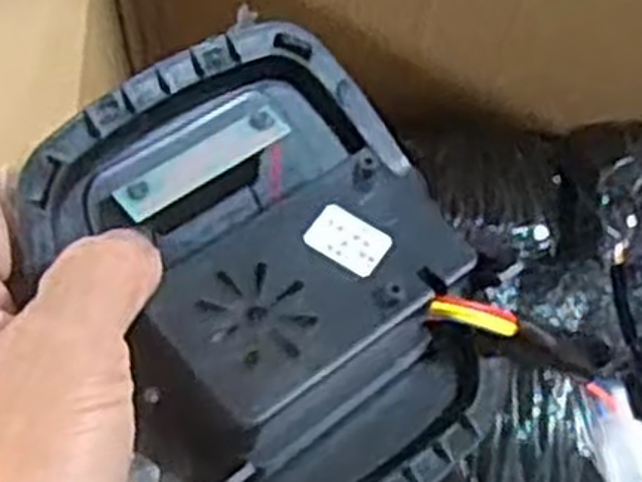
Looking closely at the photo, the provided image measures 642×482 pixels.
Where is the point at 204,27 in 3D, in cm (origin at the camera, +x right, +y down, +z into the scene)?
(-6.4, -11.7, 59.4)

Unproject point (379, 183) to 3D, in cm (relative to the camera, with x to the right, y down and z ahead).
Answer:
(1.6, -1.6, 30.8)

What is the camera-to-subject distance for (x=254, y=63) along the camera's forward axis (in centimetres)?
31.1

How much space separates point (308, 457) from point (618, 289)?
39.2 centimetres

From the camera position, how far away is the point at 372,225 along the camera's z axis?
299 millimetres

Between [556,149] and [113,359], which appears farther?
[556,149]

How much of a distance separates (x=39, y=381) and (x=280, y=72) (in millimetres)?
131

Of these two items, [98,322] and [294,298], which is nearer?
[98,322]

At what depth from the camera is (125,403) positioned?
23.9cm

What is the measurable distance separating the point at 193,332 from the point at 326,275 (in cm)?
4.0

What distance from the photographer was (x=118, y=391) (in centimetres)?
23.7

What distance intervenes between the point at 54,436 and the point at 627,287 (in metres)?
0.475

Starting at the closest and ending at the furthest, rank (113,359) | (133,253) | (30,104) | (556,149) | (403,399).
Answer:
(113,359), (133,253), (403,399), (30,104), (556,149)

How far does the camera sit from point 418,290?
0.288 m

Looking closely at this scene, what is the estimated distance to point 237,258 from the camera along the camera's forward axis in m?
0.285

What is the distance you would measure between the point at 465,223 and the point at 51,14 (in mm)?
267

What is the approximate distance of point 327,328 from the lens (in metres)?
0.279

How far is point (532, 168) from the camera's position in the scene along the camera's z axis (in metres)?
0.652

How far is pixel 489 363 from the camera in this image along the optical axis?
0.306 metres

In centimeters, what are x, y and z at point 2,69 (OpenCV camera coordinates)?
(-14.2, -7.7, 47.7)

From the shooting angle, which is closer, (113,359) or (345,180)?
(113,359)

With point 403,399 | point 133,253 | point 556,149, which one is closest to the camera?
point 133,253

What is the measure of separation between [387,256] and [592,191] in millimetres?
380
